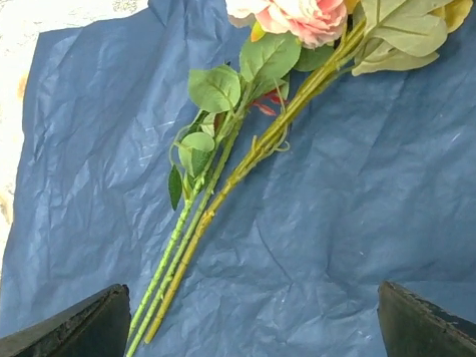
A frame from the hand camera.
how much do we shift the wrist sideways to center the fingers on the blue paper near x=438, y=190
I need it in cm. Right by 10.5cm.
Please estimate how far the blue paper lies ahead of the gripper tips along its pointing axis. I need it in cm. 9.7cm.
